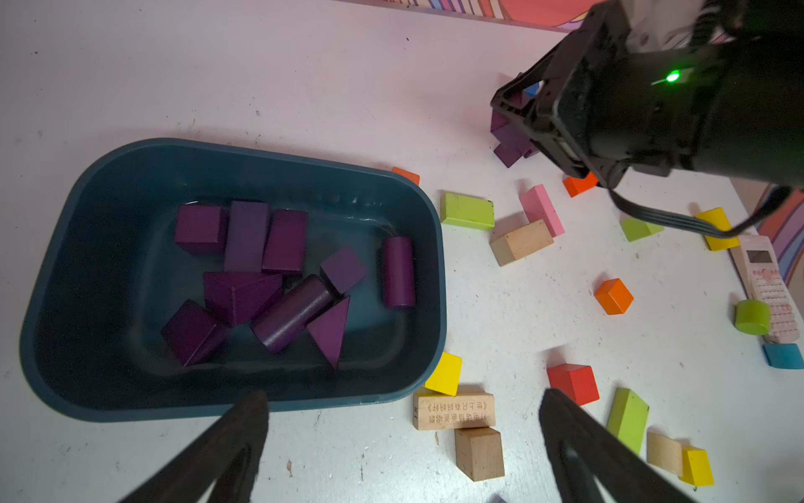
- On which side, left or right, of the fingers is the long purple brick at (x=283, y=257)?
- Pretty sure it's left.
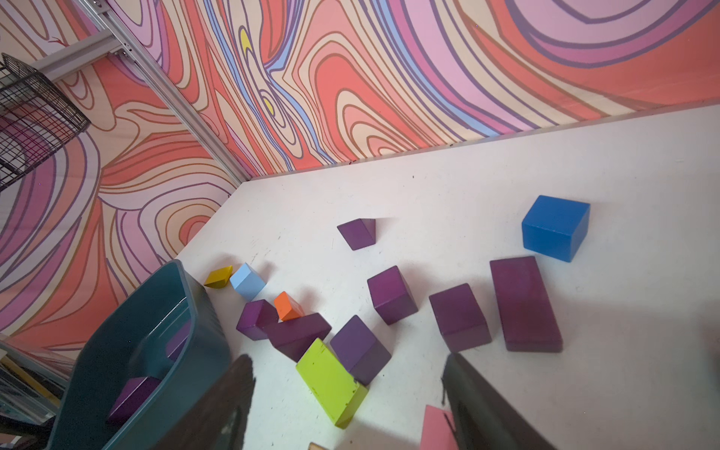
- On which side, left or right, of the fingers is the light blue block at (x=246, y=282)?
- Pretty sure it's left.
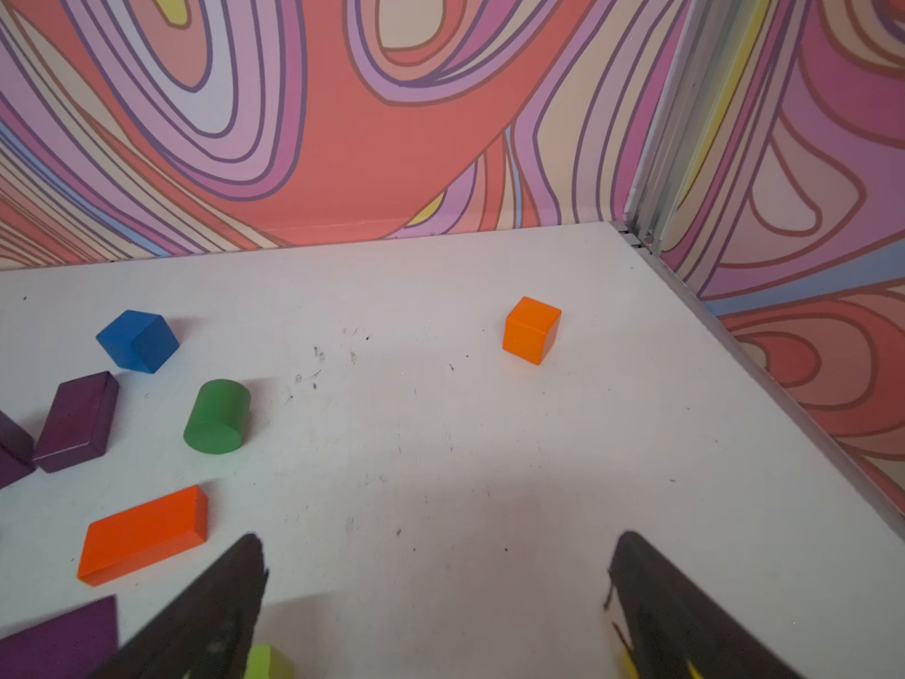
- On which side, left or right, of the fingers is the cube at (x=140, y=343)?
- Pretty sure it's left.
